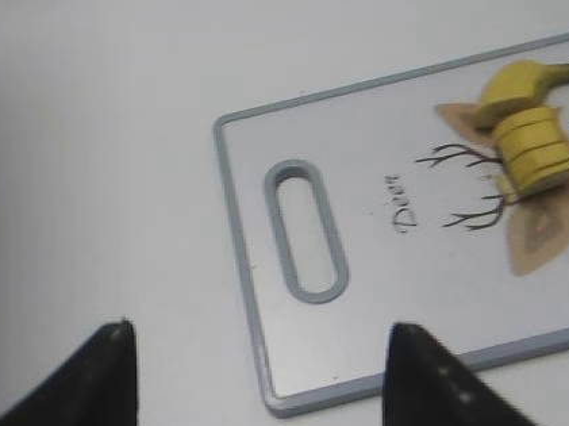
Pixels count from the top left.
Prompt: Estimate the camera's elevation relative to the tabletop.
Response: 36.8 centimetres

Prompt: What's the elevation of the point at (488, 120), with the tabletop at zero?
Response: 1.8 centimetres

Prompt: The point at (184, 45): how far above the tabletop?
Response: 0.0 centimetres

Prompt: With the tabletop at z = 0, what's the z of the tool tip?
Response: 25.2 centimetres

